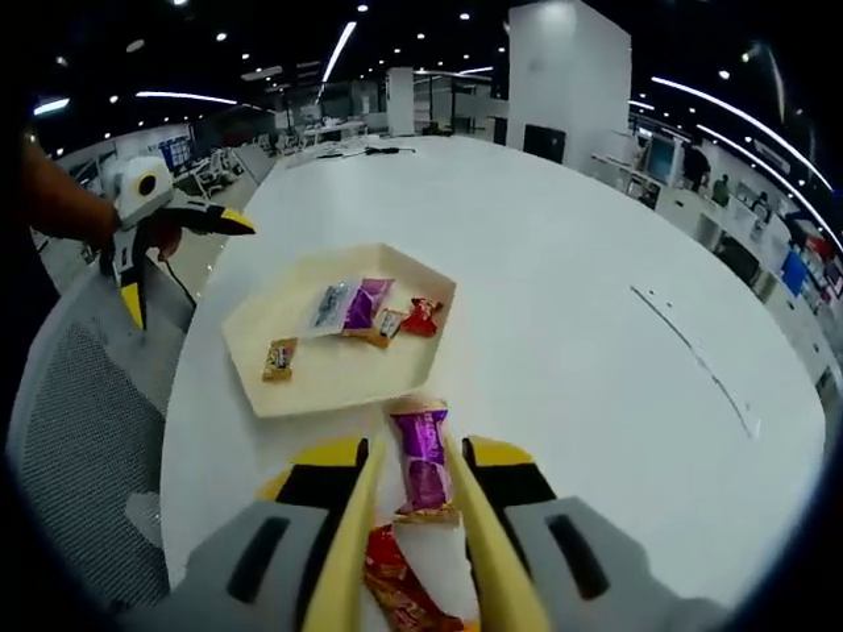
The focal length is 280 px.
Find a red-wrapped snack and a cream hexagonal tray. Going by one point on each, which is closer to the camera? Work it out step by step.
Red-wrapped snack: pixel (419, 323), depth ≈ 23.9 cm
Cream hexagonal tray: pixel (340, 371), depth ≈ 21.5 cm
Depths: 21.5 < 23.9
Answer: cream hexagonal tray
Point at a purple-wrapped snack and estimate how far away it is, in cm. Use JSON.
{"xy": [416, 420], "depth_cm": 16.9}
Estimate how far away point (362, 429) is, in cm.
18.3
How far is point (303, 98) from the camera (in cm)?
405.8
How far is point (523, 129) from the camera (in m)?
2.404
